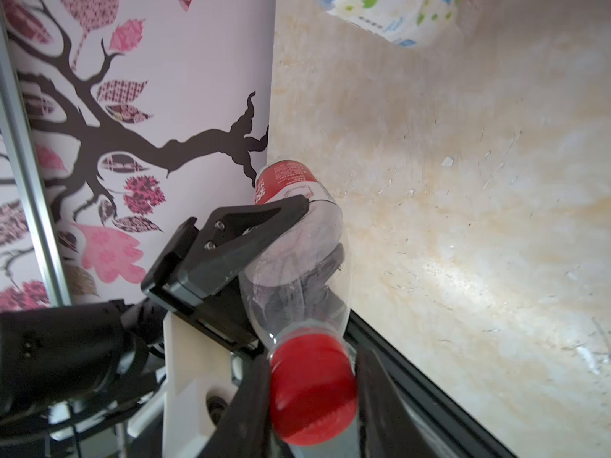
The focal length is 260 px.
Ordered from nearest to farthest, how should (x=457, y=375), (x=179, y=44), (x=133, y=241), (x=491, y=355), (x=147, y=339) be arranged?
(x=147, y=339), (x=491, y=355), (x=457, y=375), (x=179, y=44), (x=133, y=241)

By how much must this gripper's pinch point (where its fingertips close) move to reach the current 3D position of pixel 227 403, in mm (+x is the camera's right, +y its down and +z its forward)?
(-41, 33, 33)

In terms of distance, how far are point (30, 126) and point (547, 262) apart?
2.396 feet

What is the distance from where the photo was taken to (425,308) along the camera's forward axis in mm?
338

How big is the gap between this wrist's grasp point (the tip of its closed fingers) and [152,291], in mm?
109

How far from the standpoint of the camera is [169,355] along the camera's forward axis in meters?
0.136

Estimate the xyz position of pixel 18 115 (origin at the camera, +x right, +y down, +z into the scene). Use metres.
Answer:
(-0.450, -0.166, 0.406)

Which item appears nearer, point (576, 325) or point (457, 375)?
point (576, 325)

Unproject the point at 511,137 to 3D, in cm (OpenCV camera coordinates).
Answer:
(19.8, -8.2, 23.8)

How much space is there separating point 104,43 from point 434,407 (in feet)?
2.486

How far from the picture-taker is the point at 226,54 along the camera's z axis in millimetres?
569

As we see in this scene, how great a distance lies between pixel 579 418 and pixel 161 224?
0.725m

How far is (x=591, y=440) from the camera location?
223mm

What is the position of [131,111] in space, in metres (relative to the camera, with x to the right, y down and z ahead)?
(-0.345, -0.219, 0.512)

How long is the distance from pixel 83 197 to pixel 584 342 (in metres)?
0.758

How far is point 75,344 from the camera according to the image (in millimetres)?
165

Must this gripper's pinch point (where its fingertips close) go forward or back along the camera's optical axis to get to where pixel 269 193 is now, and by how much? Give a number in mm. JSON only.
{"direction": "forward", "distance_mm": 98}

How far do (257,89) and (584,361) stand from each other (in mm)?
702

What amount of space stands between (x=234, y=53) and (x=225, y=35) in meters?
0.035

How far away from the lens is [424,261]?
1.083 feet

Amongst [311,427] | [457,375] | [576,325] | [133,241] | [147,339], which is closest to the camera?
[311,427]

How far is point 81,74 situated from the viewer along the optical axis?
1.482 feet

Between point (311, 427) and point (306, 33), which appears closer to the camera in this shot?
point (311, 427)

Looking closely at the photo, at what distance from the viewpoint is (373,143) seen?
1.222ft

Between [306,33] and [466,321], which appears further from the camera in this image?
[306,33]

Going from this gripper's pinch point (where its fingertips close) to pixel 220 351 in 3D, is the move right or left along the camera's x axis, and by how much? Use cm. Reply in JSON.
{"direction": "left", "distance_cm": 5.8}

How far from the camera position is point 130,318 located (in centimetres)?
20.0
